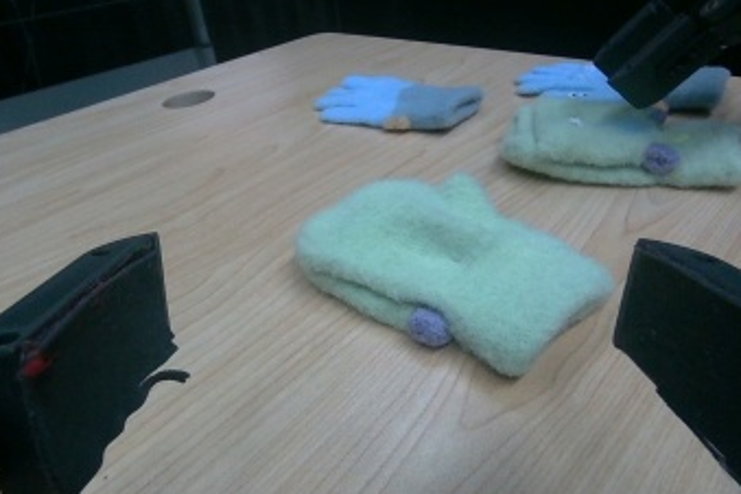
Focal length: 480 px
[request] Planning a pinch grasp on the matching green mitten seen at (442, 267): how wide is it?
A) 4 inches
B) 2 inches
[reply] A)
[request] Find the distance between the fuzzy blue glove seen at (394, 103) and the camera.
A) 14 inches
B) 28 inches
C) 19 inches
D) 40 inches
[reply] A)
